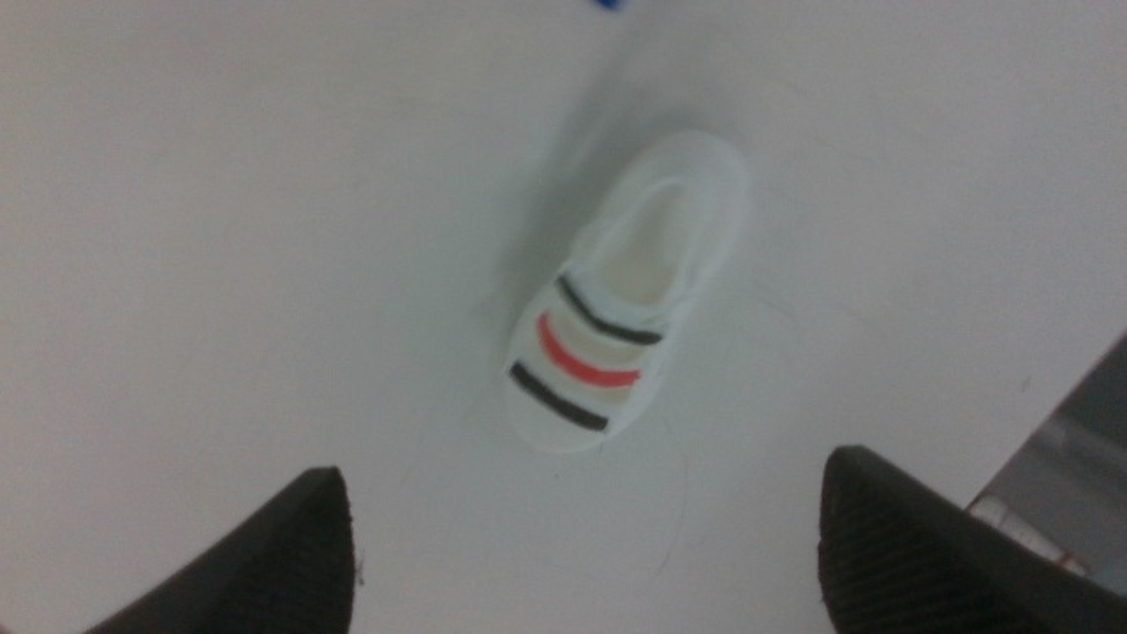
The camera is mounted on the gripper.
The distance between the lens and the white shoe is 26.0 cm.
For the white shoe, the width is 4.6 cm.
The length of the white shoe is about 12.8 cm.
